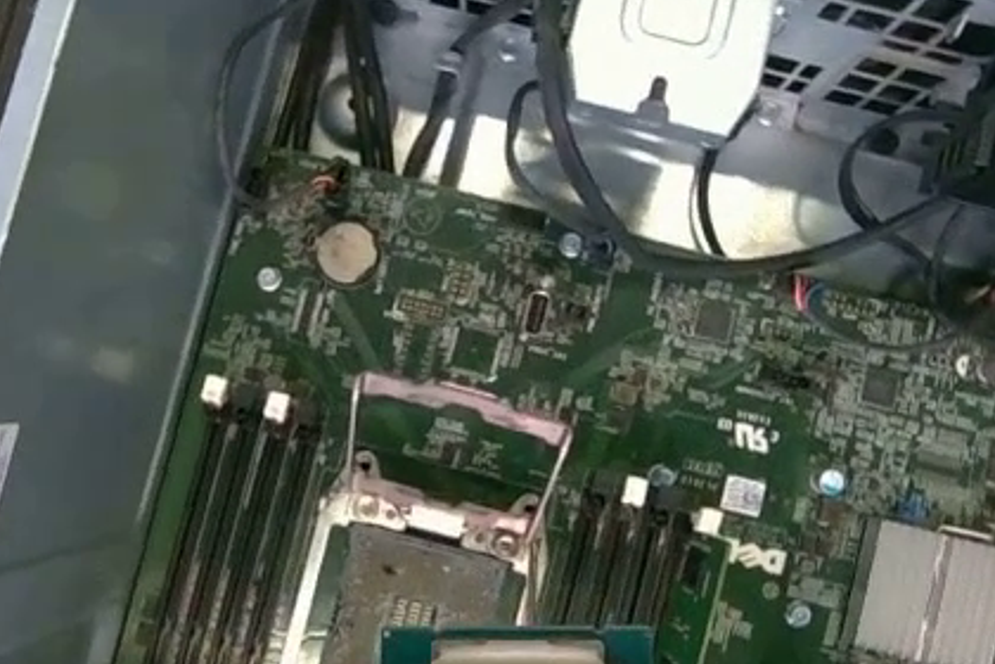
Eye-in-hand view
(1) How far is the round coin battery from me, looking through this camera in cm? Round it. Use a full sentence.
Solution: The round coin battery is at a depth of 31 cm.
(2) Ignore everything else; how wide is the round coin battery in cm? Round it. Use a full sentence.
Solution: The width of the round coin battery is 2 cm.
